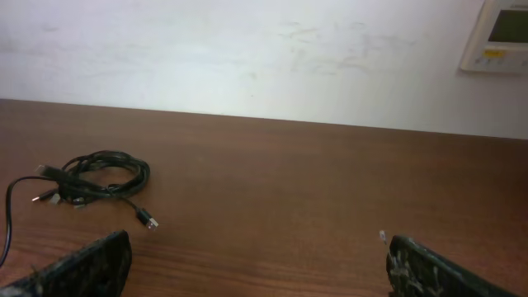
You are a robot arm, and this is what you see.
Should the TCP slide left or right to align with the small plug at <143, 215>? left
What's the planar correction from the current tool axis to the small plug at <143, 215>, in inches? left: 5.9, down: 5.7
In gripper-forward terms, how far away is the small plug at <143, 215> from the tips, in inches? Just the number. 7.7
